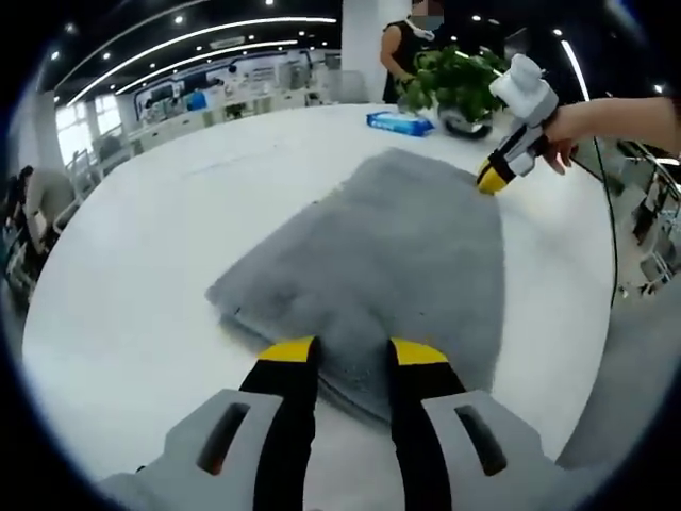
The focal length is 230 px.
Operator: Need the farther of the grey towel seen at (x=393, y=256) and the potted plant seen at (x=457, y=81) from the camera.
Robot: The potted plant
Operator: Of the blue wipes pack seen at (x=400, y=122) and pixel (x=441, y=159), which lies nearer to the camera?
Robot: Pixel (x=441, y=159)
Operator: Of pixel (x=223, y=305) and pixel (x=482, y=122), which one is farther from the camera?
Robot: Pixel (x=482, y=122)
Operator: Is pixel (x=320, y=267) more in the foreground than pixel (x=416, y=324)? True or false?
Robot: False
